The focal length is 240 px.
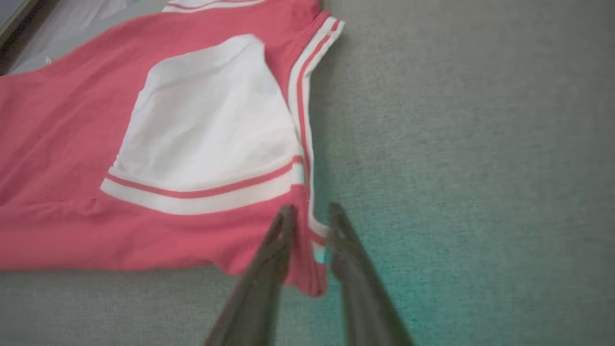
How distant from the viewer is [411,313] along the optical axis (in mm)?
117

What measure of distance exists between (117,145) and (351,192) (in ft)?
0.613

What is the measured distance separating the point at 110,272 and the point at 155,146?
3.81 inches

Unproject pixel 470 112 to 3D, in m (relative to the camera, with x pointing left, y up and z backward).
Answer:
(-0.092, 0.045, -0.131)

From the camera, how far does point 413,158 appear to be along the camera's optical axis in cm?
13.2

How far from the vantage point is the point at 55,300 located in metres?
0.174

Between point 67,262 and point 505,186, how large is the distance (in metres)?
0.283

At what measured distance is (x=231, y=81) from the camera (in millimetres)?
154

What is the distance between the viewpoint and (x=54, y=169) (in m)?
0.196

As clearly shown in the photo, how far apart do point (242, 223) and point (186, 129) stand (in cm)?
7.6

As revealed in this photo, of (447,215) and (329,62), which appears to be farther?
(329,62)

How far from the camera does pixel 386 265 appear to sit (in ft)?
0.405

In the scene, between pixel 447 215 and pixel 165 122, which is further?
pixel 165 122

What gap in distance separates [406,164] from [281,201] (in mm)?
72

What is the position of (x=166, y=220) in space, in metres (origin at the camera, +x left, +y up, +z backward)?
(0.087, -0.017, -0.144)

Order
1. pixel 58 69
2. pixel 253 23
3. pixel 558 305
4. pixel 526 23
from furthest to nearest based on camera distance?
pixel 58 69, pixel 253 23, pixel 526 23, pixel 558 305

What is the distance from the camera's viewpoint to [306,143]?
0.419 feet

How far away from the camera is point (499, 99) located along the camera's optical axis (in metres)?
0.130

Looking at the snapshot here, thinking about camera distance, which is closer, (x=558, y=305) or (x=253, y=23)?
(x=558, y=305)

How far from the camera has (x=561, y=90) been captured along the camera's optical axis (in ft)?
0.404

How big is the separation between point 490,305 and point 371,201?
7.5 cm

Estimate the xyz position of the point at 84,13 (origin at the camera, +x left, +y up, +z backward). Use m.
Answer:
(1.570, 1.259, -1.551)

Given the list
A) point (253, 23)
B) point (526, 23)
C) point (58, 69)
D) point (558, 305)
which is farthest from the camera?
point (58, 69)
